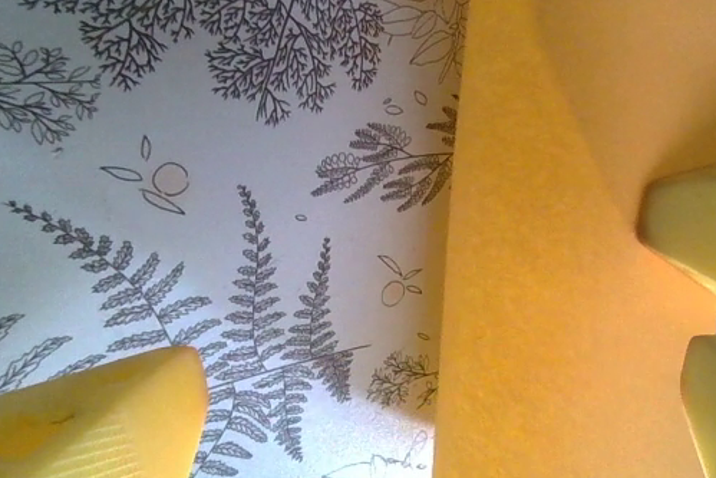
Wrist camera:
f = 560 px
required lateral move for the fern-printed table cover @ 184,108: left
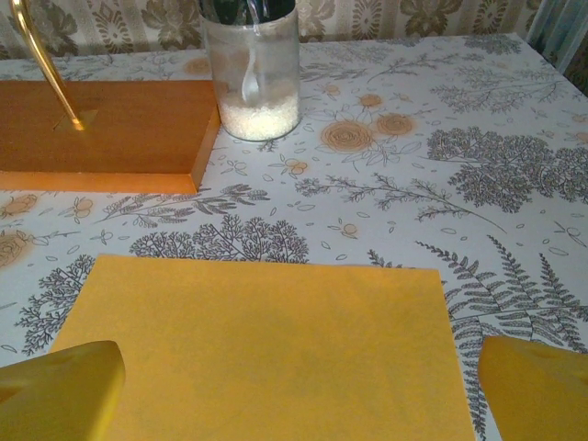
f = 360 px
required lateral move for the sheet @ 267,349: left
